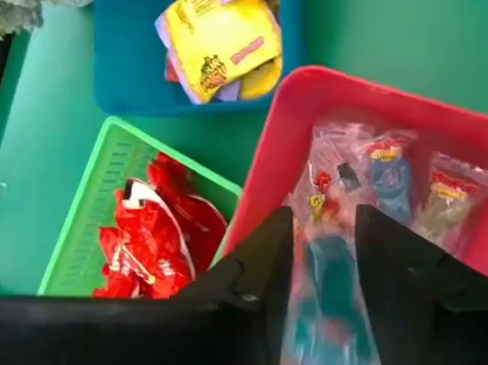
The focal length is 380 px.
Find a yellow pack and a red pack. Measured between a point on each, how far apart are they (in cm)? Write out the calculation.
Yellow pack: at (221, 39), depth ≈ 24.7 cm
Red pack: at (200, 218), depth ≈ 25.3 cm
Difference in the image plane ≈ 11.9 cm
Depth difference = 25.3 - 24.7 = 0.6 cm
Distance = √(difference in the image plane² + depth difference²) = √(11.9² + 0.6²) = 11.9 cm
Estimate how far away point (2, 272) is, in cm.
35.9
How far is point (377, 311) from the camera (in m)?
0.082
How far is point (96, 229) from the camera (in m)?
0.268
